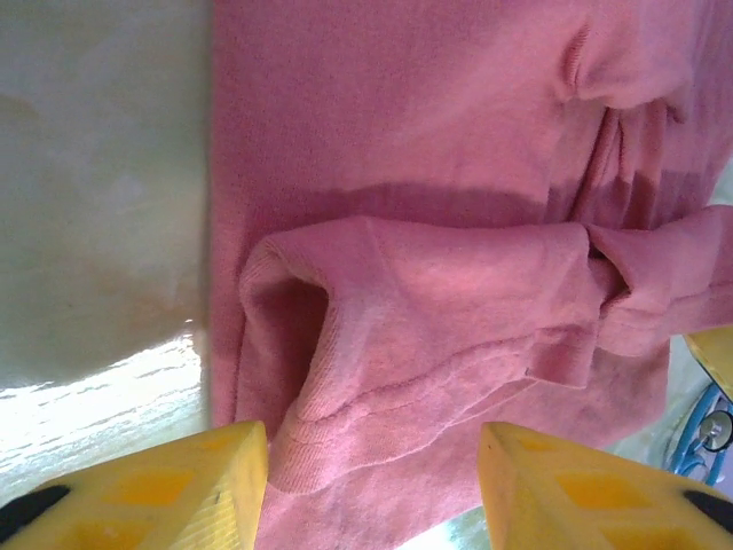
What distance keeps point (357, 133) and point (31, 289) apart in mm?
76

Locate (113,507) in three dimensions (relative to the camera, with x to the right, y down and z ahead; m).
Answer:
(-0.034, 0.032, 0.060)

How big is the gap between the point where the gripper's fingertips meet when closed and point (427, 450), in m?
0.077

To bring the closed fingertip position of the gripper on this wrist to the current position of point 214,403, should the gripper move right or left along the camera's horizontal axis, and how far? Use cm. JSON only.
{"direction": "left", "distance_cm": 4.0}

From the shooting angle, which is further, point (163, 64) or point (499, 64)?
point (499, 64)

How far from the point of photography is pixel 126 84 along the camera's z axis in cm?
8.1

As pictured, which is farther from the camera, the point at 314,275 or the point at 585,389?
the point at 585,389

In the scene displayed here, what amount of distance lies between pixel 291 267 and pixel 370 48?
53mm

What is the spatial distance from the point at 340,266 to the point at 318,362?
2.1 centimetres

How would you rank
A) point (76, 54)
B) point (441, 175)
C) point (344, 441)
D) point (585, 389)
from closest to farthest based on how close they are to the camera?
point (76, 54) < point (344, 441) < point (441, 175) < point (585, 389)

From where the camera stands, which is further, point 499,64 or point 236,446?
point 499,64

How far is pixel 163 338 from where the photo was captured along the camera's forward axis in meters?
0.103

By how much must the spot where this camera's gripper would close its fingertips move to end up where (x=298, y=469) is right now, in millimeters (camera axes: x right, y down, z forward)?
(-16, 13, 4)

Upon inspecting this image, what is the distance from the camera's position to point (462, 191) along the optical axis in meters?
0.132

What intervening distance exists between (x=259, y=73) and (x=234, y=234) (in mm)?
35

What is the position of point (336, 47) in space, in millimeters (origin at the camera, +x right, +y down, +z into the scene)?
(-7, -50, 98)

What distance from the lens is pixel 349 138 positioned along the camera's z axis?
10.8 cm

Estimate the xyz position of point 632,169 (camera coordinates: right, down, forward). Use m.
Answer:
(0.108, -0.043, 0.180)

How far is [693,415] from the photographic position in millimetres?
435

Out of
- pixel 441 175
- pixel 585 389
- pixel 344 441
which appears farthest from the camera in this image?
pixel 585 389

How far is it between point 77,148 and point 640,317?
0.184 m

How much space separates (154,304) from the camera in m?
0.099

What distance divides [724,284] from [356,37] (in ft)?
0.692

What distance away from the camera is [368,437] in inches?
4.33

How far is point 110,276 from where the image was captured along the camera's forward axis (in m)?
0.092

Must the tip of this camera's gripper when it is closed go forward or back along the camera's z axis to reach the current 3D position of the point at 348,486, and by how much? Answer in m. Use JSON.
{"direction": "forward", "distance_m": 0.047}

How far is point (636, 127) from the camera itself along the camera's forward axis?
174 millimetres
